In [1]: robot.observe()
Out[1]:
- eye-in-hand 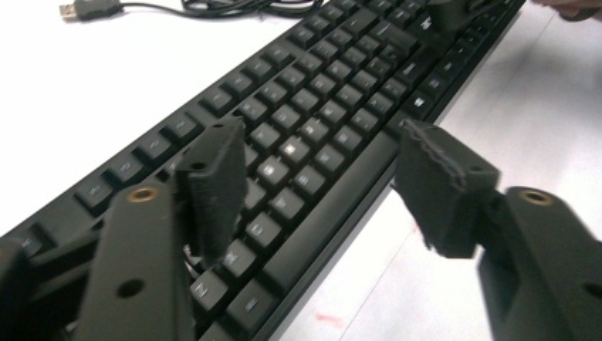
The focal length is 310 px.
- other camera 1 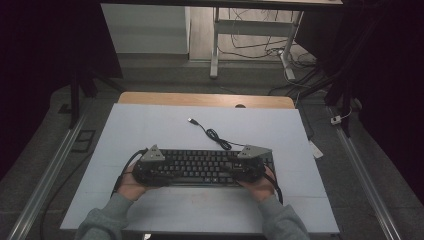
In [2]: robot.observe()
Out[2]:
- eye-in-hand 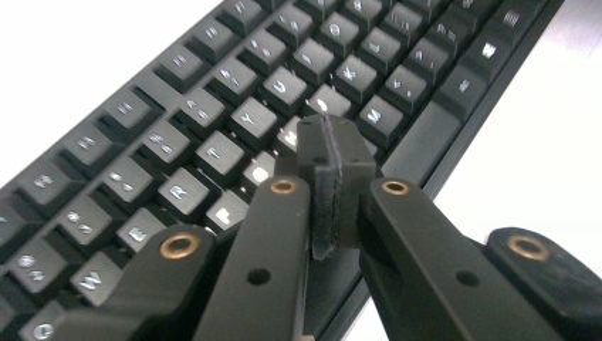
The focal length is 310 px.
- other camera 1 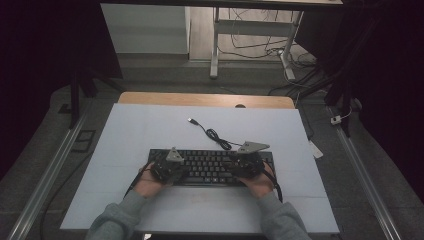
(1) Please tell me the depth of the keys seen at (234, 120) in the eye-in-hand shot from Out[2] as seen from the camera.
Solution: About 119 mm.
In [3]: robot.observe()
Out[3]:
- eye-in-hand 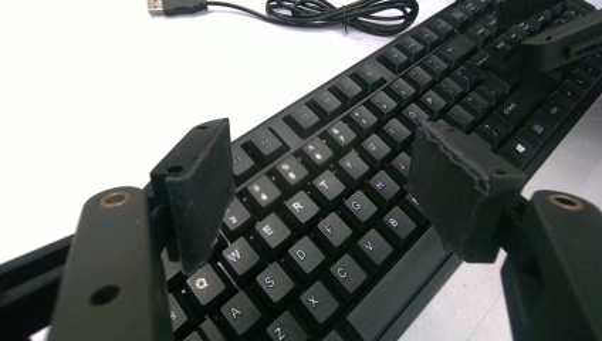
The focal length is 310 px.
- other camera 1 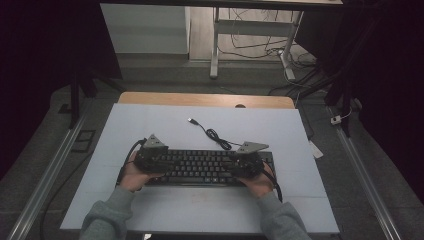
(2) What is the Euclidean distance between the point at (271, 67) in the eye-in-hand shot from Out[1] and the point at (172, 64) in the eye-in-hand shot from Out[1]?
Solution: About 83 mm.
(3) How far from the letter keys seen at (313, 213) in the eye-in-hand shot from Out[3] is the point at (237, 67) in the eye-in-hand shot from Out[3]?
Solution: About 131 mm.
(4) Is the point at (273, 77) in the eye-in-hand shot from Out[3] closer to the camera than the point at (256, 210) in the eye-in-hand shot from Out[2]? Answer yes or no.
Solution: No.
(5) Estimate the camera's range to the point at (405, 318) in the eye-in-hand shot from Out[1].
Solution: About 160 mm.
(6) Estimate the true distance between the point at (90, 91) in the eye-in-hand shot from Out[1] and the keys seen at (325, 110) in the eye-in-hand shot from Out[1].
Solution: About 165 mm.
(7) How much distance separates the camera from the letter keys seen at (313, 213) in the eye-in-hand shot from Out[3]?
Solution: About 154 mm.
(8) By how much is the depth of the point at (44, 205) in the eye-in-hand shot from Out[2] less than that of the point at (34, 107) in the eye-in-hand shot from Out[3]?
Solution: 86 mm.
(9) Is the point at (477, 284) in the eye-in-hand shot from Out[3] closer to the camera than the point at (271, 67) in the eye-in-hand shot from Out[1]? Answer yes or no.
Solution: Yes.
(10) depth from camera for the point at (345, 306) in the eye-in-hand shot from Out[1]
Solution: About 161 mm.
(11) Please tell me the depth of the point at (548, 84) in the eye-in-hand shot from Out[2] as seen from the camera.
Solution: About 154 mm.
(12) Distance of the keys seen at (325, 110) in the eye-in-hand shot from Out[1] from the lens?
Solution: About 196 mm.
